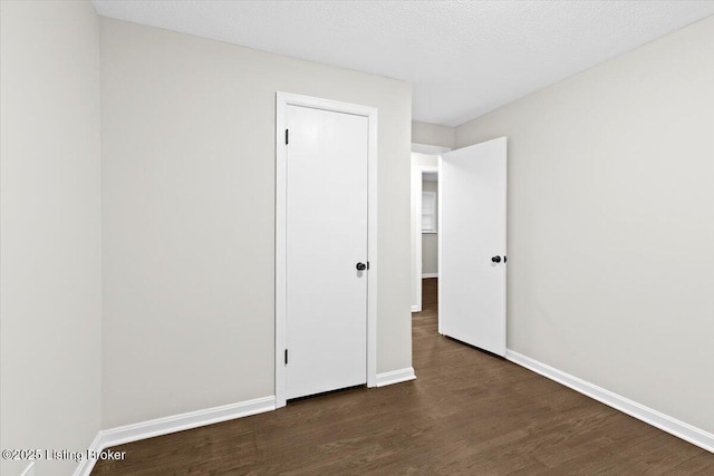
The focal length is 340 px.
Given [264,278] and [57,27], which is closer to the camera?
[57,27]

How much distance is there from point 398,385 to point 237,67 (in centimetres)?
269

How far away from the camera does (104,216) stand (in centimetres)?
199

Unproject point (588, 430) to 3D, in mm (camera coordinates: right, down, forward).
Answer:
(1466, 1222, 2135)

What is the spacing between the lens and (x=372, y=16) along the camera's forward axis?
2.00 m

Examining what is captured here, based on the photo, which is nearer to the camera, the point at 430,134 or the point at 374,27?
the point at 374,27

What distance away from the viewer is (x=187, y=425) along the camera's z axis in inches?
84.7

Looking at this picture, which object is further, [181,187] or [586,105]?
[586,105]

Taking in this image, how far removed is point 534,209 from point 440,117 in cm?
149

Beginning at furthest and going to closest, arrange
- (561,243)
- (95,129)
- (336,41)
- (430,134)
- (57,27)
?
1. (430,134)
2. (561,243)
3. (336,41)
4. (95,129)
5. (57,27)

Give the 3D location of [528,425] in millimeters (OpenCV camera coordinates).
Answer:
(1112, 1218, 2189)

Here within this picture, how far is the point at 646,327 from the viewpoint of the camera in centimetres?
228

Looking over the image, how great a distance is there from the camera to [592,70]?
8.53 feet

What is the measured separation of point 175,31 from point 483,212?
9.80ft

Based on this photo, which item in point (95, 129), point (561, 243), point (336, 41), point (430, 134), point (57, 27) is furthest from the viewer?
point (430, 134)

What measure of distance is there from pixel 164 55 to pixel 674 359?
3.75 metres

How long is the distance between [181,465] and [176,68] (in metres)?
2.33

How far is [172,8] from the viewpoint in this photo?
1916 mm

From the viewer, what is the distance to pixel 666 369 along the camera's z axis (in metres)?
2.18

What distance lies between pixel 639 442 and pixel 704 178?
163 cm

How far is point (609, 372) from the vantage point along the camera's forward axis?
2488 mm

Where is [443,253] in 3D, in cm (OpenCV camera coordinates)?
(103, 19, 400)

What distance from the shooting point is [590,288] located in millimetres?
2637
